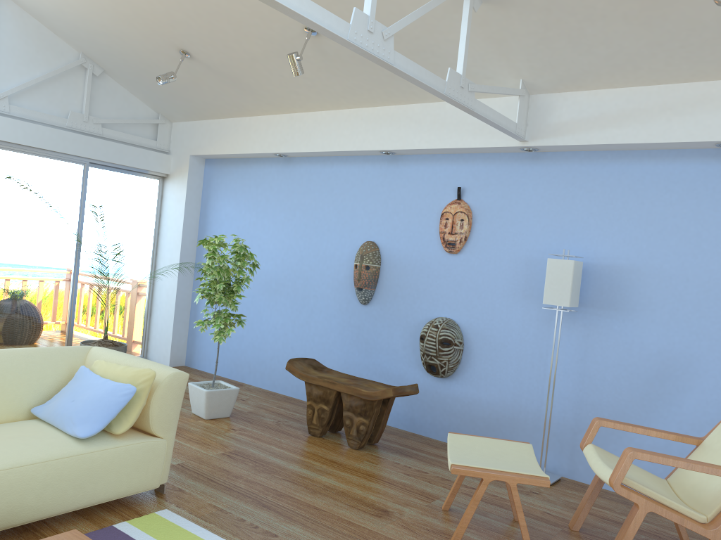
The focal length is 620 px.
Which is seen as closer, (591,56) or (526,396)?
(591,56)

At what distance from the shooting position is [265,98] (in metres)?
5.47

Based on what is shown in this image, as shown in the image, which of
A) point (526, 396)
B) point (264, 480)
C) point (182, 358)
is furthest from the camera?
point (182, 358)

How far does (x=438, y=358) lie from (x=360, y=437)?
2.71 feet

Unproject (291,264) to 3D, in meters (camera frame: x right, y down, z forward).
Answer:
(-0.64, -0.05, 5.77)

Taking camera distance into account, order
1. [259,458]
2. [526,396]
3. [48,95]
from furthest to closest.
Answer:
[48,95]
[526,396]
[259,458]

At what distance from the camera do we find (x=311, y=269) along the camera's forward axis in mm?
5620

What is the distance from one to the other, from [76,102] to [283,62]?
2271mm

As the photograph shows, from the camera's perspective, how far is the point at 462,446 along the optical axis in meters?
3.26

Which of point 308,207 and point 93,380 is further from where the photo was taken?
point 308,207

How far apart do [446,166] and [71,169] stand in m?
3.50

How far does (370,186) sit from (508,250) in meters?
1.37

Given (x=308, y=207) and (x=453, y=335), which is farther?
(x=308, y=207)

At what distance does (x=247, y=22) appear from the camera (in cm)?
452

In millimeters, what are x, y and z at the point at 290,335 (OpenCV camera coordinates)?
(-643, 598, 5734)

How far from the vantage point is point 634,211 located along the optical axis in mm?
4005

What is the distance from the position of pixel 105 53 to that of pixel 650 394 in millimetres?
5242

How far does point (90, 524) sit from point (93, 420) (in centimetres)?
46

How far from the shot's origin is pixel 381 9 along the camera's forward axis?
393cm

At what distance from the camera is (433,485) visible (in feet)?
12.4

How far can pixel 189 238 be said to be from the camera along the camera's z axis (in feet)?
21.3

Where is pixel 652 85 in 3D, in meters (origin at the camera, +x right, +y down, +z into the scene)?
(1.77, -1.12, 3.79)

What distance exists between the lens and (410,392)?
4187 millimetres
